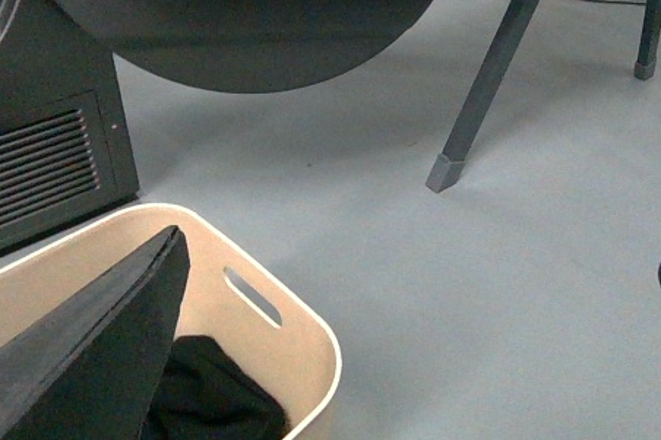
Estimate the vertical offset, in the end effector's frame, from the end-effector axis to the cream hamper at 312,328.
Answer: 29.2 centimeters down.
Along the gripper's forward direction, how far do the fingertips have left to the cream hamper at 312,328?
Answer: 24.9 centimeters.
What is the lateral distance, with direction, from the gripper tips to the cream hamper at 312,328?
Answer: 5.3 centimeters to the left.
